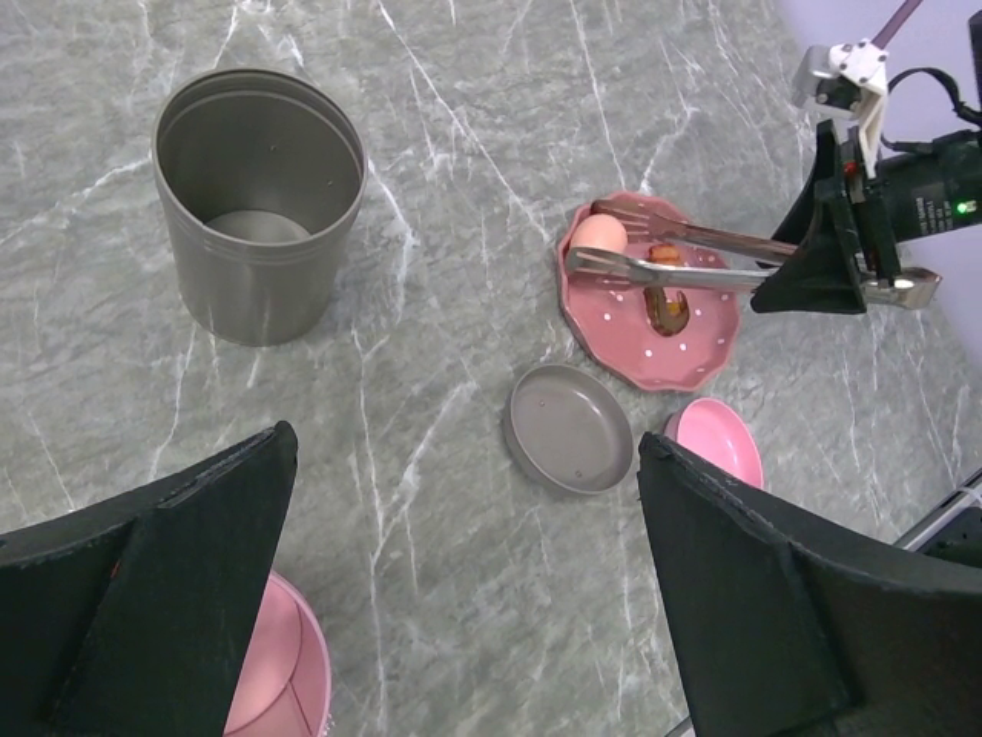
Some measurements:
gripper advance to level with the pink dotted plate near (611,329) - 29.1 cm
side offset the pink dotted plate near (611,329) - Right by 11.1 cm
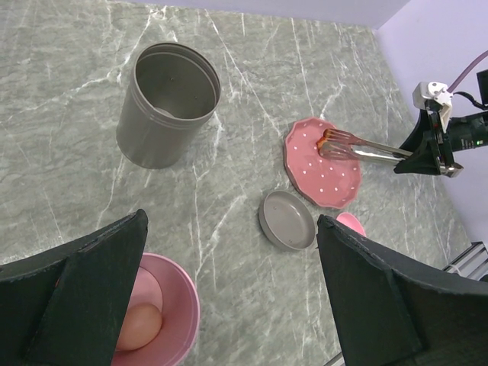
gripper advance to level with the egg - 1.1 cm
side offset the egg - Left by 11.4 cm
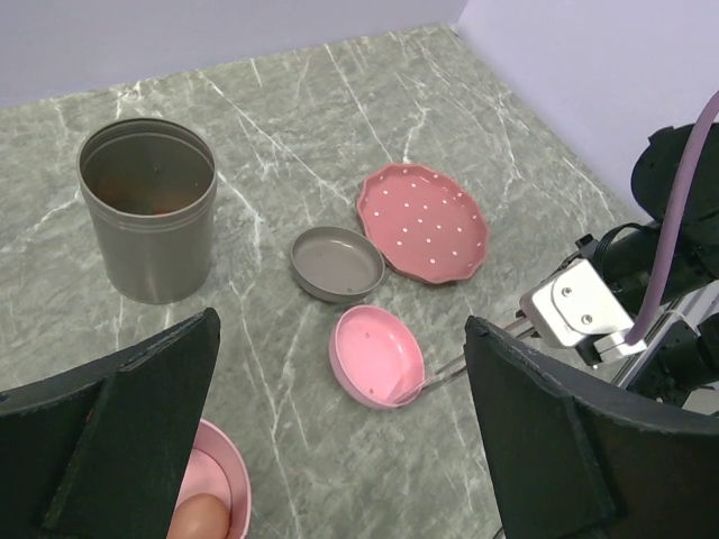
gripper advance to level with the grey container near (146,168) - 25.7 cm
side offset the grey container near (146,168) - Left by 19.9 cm
